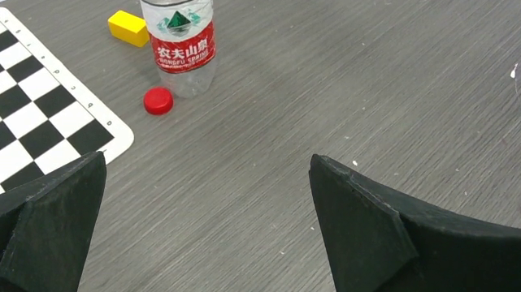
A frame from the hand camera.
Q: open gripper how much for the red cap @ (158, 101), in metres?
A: Measured across, the red cap @ (158, 101) comes to 0.032 m.
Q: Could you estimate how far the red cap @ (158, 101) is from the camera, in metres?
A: In this image, the depth of the red cap @ (158, 101) is roughly 0.379 m.
